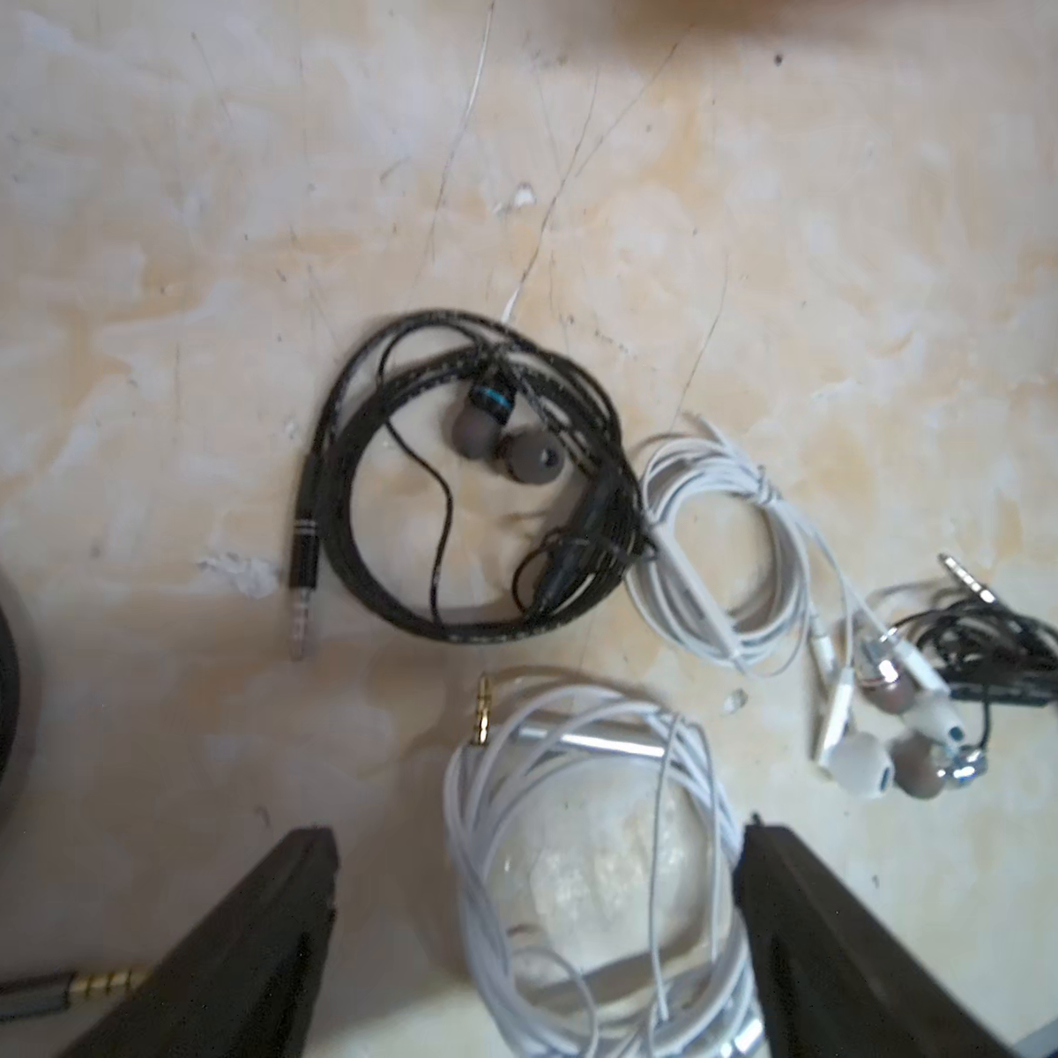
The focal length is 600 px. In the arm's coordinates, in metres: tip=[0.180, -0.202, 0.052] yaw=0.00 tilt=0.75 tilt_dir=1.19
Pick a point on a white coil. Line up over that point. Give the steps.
White coil: at (598, 881)
Going straight down, the gripper lands at: (477, 804)
Offset right in the picture ≈ 0.031 m
Offset up in the picture ≈ -0.020 m
Picture right, in the arm's axes = (cos(yaw), sin(yaw)) = (cos(0.00), sin(0.00)) = (1.000, 0.000)
Picture up, in the arm's axes = (-sin(yaw), cos(yaw)) = (0.000, 1.000)
Move = offset right × picture right + offset up × picture up = 0.031 × (1.000, 0.000) + (-0.020) × (0.000, 1.000) = (0.031, -0.020) m
Target = tip + move = (0.180, -0.202) + (0.031, -0.020) = (0.211, -0.222) m
Distance to move = √(0.031² + (-0.020)²) = 0.037 m
Lined up to begin with (within 0.02 m)? 0.037 ≥ 0.02, so no
